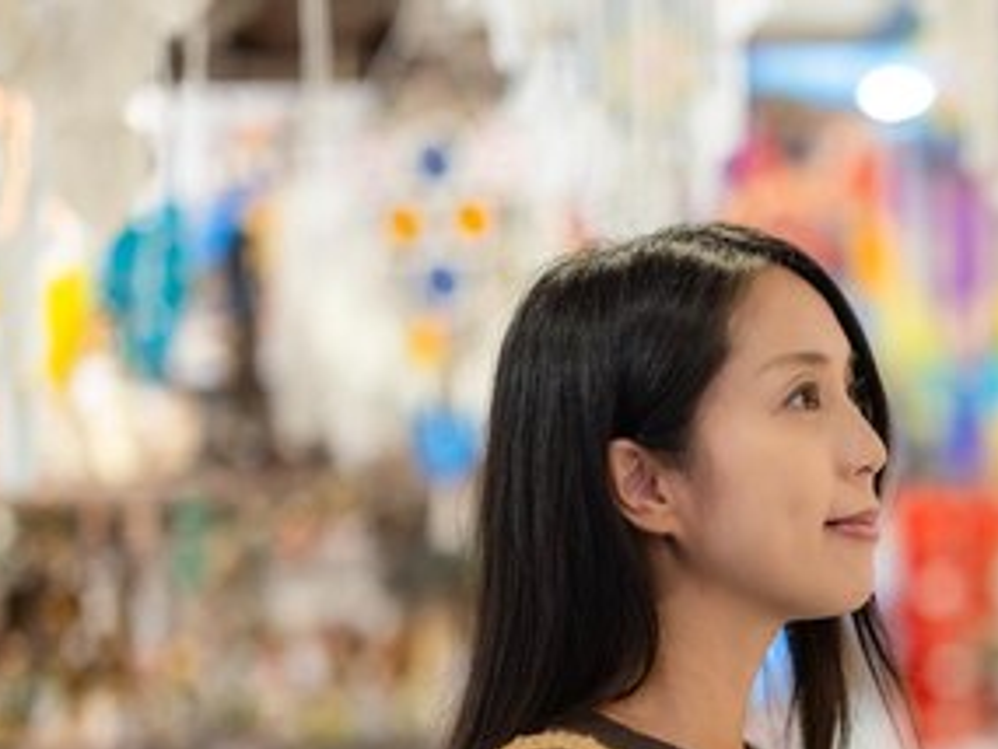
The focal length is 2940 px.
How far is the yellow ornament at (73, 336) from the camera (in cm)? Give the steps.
Edge pixels: (60, 271), (65, 389)
Actual size ≈ 24.2 cm
Size in pixels = √((65 - 60)² + (389 - 271)²) = 118 px
Depth = focal length · actual size / size in pixels = 2940 · 24.2 / 118 = 602.9 cm
